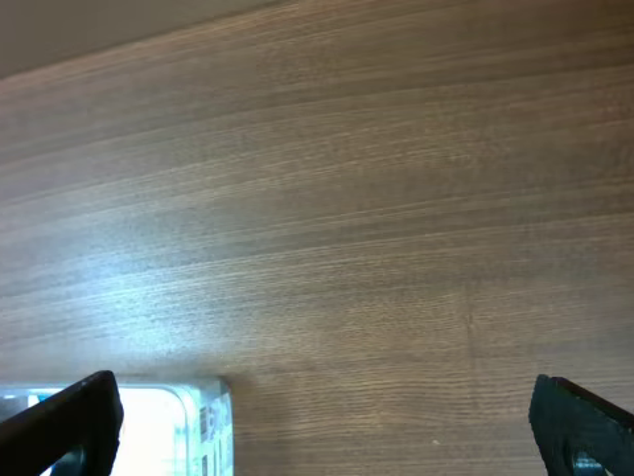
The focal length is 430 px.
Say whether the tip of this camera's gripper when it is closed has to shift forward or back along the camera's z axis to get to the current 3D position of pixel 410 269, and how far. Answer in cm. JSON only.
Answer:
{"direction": "forward", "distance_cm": 25.0}

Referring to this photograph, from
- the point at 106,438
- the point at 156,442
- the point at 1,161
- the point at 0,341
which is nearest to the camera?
the point at 106,438

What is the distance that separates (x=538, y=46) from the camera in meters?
0.349

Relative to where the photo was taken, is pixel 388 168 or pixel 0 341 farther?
pixel 0 341

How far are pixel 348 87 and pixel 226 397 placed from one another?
28.3 cm

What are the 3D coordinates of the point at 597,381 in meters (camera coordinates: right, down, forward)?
(0.207, 0.105, 0.304)

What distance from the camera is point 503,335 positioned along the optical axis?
1.057 feet

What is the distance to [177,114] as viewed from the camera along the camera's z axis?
0.412 m

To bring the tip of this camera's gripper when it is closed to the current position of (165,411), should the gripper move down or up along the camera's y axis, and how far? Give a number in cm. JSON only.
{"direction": "down", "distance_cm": 9.5}

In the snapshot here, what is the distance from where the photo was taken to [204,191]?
0.394 meters

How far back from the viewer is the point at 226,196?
38.9 centimetres

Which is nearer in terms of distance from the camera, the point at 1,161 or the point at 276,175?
the point at 276,175

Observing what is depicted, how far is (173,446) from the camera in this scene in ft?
1.045

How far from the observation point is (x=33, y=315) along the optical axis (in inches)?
16.26

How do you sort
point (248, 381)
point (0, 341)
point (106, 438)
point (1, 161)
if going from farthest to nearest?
point (1, 161) > point (0, 341) > point (248, 381) > point (106, 438)

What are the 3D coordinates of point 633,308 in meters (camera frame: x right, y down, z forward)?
(0.235, 0.053, 0.305)

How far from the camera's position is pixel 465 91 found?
0.356 metres

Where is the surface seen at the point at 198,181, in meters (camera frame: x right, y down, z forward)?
(-0.107, -0.051, 0.397)

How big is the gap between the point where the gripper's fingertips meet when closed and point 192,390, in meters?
0.259

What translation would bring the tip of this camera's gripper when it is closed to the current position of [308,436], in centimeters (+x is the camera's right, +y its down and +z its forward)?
(-1.1, 12.4, 24.8)

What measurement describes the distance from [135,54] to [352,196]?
26.6 centimetres

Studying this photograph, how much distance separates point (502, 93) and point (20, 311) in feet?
1.576

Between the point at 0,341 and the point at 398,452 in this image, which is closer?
the point at 398,452

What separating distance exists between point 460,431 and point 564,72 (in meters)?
0.300

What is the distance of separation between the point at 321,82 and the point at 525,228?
21.5cm

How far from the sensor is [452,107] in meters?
0.357

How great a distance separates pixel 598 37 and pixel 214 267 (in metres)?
0.377
